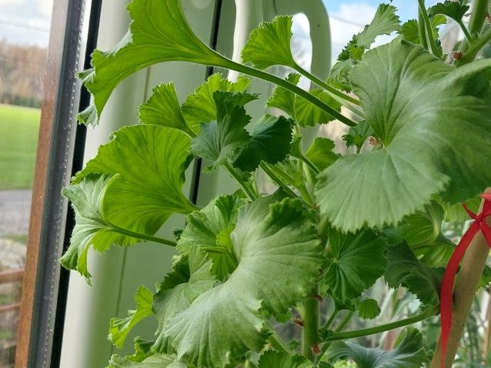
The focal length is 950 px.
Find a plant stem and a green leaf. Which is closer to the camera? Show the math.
Plant stem: at (287, 87), depth ≈ 50.2 cm
Green leaf: at (415, 133), depth ≈ 41.8 cm
Comparison: 41.8 < 50.2
Closer to the camera: green leaf
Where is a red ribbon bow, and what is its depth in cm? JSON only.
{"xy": [463, 245], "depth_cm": 52.8}
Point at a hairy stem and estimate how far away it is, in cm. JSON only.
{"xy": [382, 326], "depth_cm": 53.1}
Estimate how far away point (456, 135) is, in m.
0.41
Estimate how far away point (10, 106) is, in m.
0.65
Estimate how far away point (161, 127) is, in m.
0.53
